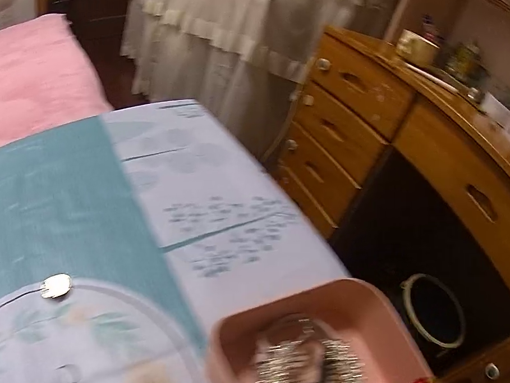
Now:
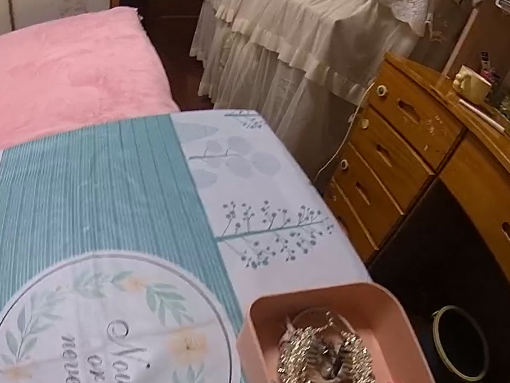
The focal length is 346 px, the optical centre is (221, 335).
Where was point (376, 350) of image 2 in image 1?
[363, 351]
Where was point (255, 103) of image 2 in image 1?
[192, 93]
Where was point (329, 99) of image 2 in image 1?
[268, 79]
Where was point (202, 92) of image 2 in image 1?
[136, 90]
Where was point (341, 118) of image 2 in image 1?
[283, 97]
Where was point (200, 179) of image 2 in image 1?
[139, 182]
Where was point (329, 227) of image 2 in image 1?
[289, 216]
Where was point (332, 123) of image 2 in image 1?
[274, 104]
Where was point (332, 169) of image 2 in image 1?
[278, 151]
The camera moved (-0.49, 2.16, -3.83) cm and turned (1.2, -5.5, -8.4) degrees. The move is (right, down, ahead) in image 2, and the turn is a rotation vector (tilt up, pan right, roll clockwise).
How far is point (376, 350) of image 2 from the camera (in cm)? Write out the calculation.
In image 1: (363, 351)
Lens distortion: too large to triangulate
Estimated depth ≈ 27.7 cm
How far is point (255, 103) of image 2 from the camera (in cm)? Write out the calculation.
In image 1: (192, 93)
Lens distortion: too large to triangulate
Estimated depth ≈ 116.6 cm
